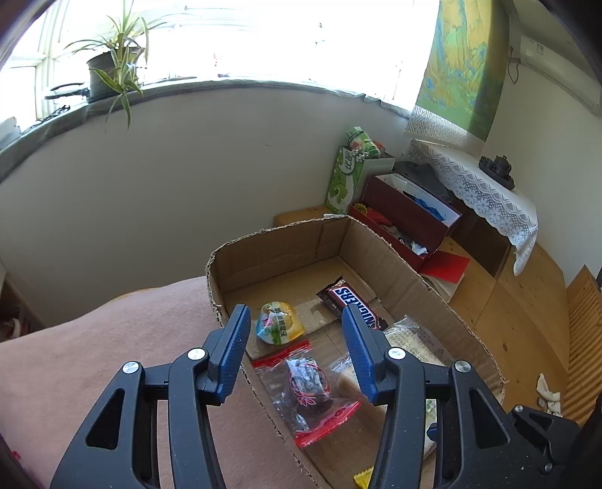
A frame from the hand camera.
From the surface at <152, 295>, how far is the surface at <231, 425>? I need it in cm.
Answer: Approx. 16.0 cm
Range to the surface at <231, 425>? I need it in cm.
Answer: Approx. 14.0 cm
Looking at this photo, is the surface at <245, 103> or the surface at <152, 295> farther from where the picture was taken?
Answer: The surface at <245, 103>
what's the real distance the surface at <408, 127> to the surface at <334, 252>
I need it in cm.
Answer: Approx. 82.5 cm
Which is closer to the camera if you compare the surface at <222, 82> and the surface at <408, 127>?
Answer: The surface at <222, 82>
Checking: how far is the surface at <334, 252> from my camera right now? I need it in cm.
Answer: Approx. 28.6 cm
